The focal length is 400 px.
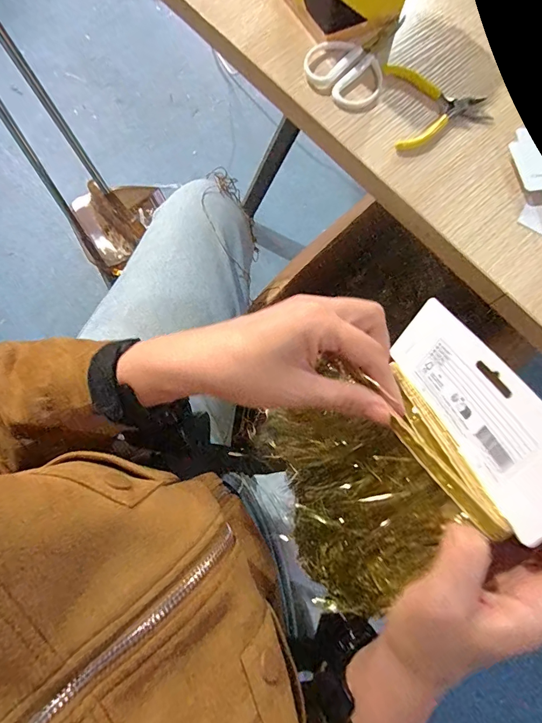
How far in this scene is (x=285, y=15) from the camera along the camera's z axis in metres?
0.422

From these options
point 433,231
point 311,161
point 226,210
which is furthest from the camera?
point 311,161

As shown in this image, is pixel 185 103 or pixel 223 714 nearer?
pixel 223 714

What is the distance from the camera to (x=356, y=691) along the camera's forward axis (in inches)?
9.92

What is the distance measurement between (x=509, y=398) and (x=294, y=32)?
42.5cm

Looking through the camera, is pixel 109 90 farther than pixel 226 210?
Yes

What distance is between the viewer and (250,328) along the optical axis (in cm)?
25.2

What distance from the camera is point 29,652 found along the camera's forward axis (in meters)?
0.167

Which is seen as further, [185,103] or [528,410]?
[185,103]

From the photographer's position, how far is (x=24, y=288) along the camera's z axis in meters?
1.111

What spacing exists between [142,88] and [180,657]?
156.2 centimetres

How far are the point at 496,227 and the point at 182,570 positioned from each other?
0.383m

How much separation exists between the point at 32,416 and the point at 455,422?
0.289m

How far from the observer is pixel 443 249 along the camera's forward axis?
1.219 ft

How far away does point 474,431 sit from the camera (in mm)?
244

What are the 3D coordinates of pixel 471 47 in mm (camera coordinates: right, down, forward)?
(216, -339, 428)

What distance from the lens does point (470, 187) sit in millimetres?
379

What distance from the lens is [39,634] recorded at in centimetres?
17.0

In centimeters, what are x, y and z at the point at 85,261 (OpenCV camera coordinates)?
(-51.3, -27.6, 109.6)

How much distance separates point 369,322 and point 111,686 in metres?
0.239

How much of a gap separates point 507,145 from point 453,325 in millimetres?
240

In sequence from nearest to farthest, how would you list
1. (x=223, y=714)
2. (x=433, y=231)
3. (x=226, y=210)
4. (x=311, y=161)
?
(x=223, y=714) → (x=433, y=231) → (x=226, y=210) → (x=311, y=161)

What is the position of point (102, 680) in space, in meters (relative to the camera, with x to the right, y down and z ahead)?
(-0.078, 0.147, 0.184)
